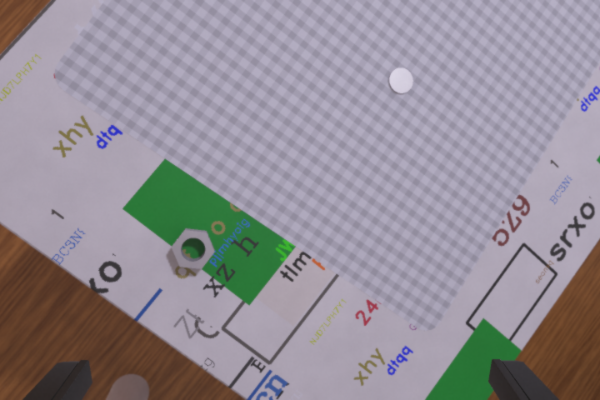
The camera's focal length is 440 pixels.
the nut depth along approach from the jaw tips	246mm
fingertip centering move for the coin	Right 108mm, then up 65mm
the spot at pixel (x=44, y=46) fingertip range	370mm
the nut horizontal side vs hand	Left
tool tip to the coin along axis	343mm
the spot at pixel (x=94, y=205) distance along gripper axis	261mm
